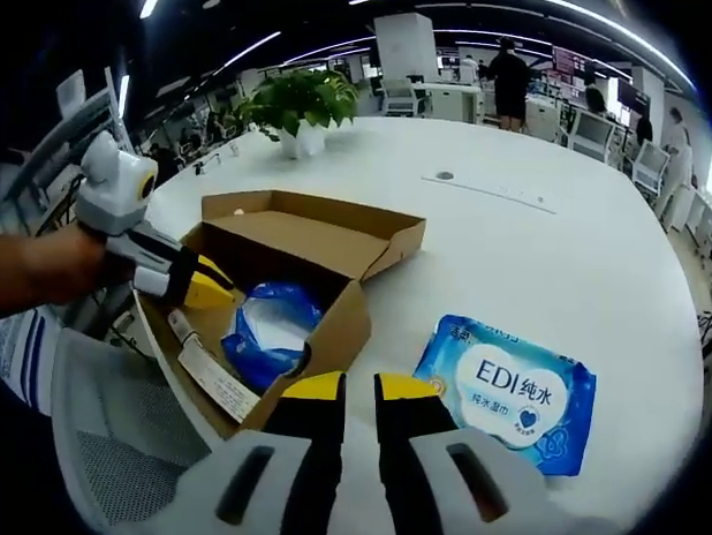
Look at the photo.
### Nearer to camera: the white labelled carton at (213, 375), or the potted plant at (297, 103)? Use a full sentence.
For the white labelled carton at (213, 375) versus the potted plant at (297, 103), closer to the camera is the white labelled carton.

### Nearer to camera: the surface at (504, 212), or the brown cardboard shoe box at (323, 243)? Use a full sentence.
For the surface at (504, 212) versus the brown cardboard shoe box at (323, 243), closer to the camera is the brown cardboard shoe box at (323, 243).

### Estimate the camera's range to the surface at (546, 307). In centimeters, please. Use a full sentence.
The surface at (546, 307) has a depth from the camera of 22.1 cm.

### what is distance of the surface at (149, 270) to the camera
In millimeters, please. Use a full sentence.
The estimated depth of the surface at (149, 270) from the camera is 140 mm.

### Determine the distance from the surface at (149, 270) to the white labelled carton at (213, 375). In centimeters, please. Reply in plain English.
Straight-line distance, the surface at (149, 270) to the white labelled carton at (213, 375): 10.3 cm.

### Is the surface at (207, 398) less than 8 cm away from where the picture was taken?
No

